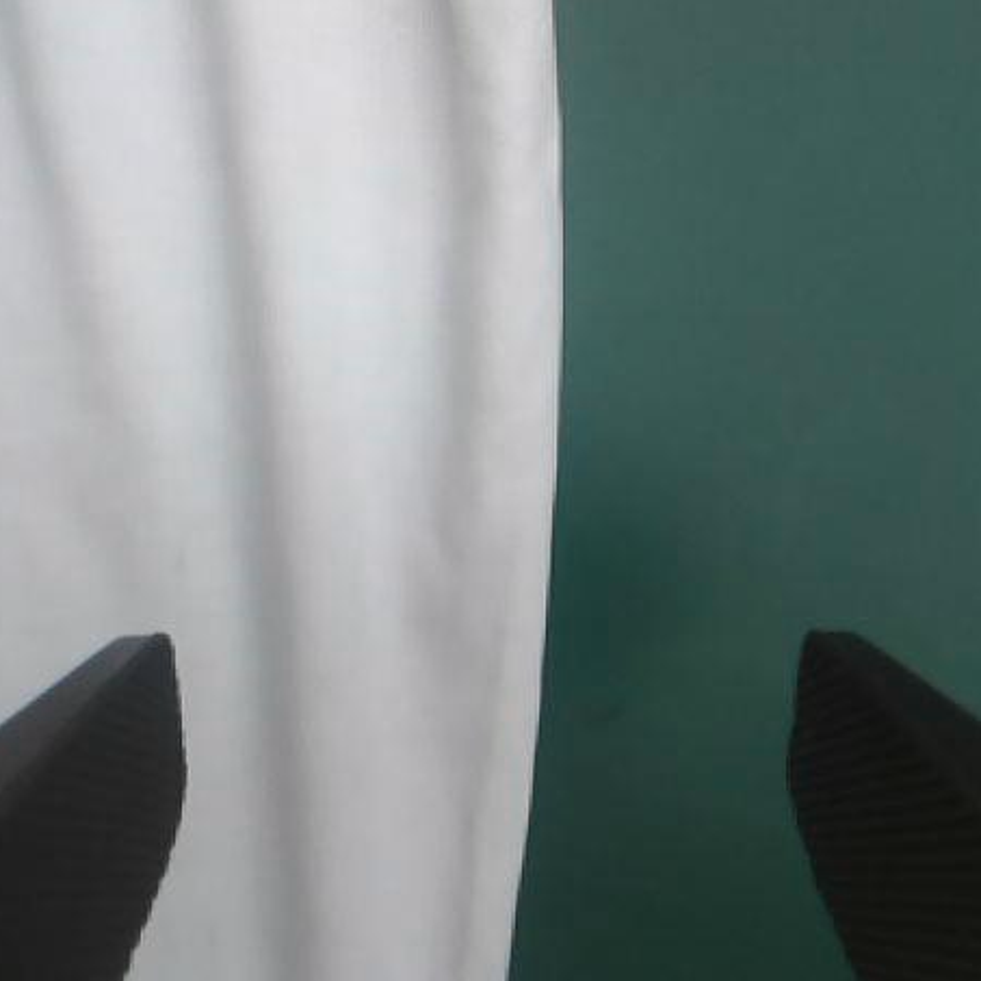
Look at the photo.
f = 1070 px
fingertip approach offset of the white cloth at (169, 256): 11.3 cm
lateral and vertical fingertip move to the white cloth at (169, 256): left: 6.2 cm, up: 2.9 cm
